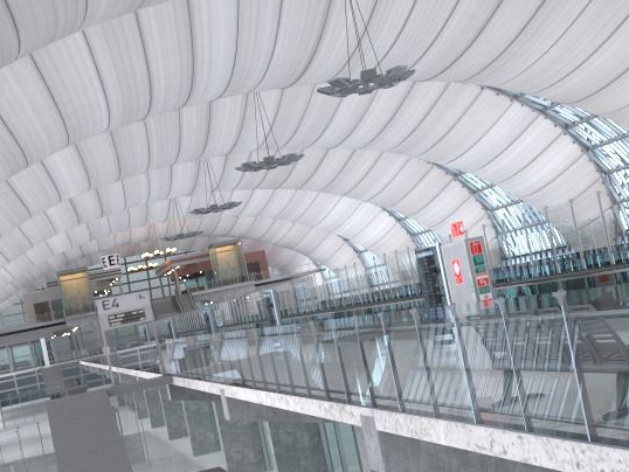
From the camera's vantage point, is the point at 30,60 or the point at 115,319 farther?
the point at 30,60

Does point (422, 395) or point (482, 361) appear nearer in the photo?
point (482, 361)

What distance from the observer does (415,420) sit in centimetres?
1035

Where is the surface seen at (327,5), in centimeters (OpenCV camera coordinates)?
(58, -975, 4434)

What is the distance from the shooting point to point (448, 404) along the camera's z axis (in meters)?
9.38

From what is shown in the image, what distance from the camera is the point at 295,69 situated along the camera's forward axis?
48.8 m

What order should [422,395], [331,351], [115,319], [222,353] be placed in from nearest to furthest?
1. [422,395]
2. [331,351]
3. [222,353]
4. [115,319]

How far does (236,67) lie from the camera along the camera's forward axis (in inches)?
1833

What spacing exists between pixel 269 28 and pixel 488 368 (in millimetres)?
37612

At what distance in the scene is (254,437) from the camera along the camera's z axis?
41.4 meters

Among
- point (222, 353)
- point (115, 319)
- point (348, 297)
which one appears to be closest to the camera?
point (222, 353)

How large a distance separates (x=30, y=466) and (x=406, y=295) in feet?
88.8

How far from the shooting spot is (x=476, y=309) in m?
8.42

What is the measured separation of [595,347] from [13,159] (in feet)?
135

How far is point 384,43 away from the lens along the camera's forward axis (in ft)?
158

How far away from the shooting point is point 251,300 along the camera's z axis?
47725 millimetres

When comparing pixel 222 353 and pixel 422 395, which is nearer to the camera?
pixel 422 395

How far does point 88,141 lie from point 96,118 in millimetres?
14210

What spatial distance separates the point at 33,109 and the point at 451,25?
18902 mm

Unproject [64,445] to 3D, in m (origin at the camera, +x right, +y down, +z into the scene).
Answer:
(-6.29, 5.29, 26.03)

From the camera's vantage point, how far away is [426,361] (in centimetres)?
974

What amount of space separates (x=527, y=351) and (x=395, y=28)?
40.7 m

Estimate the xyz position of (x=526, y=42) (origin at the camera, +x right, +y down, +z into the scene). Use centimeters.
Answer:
(1010, -918, 4959)
